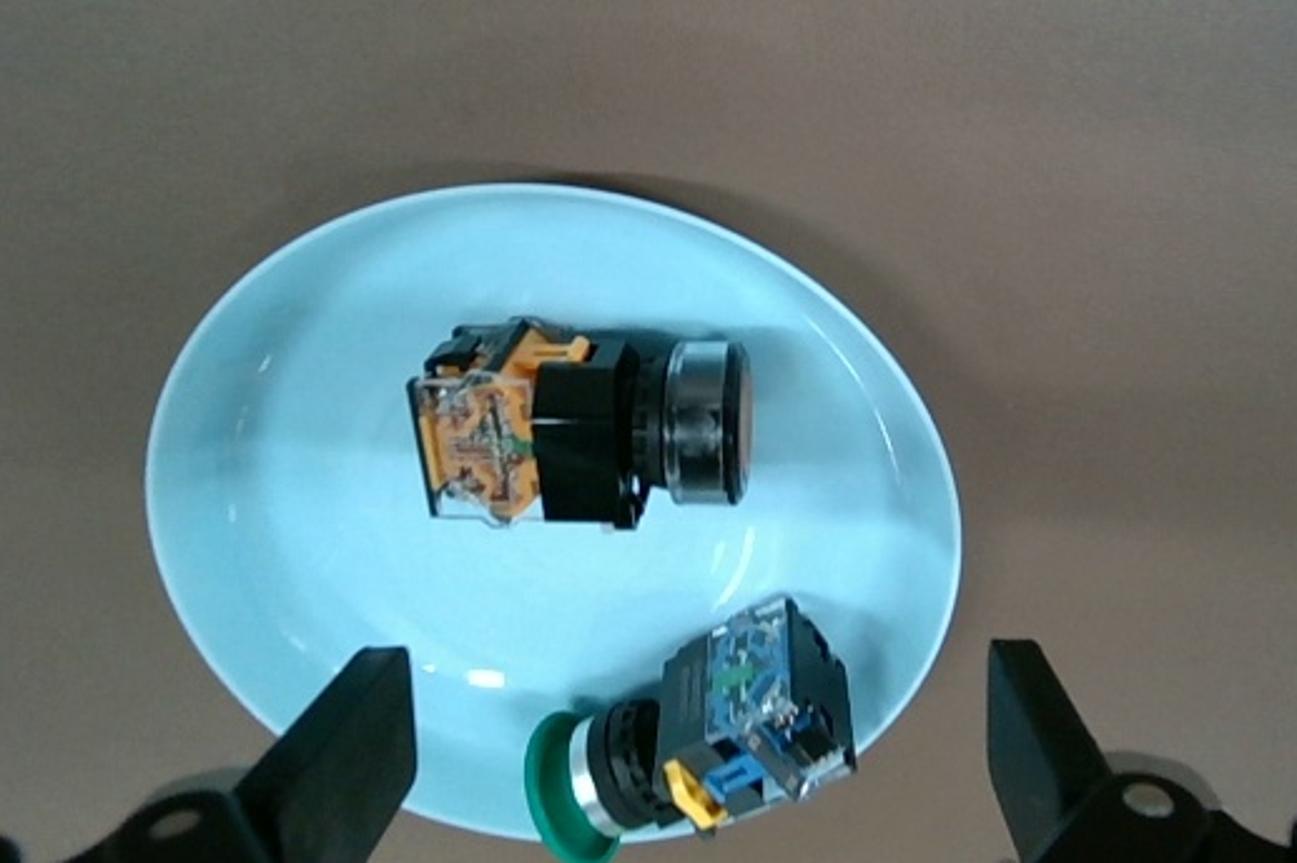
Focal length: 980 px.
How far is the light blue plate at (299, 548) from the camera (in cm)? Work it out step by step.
True size: about 18.0 cm
Opposite edges: (172, 598), (916, 395)
Size in the image = sqrt((916 - 172)^2 + (598 - 395)^2) = 771 px
Distance from the camera = focal length * true size / size in the image = 980 * 18.0 / 771 = 22.9 cm
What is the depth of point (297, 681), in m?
0.25
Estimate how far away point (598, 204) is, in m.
0.20
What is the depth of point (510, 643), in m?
0.26
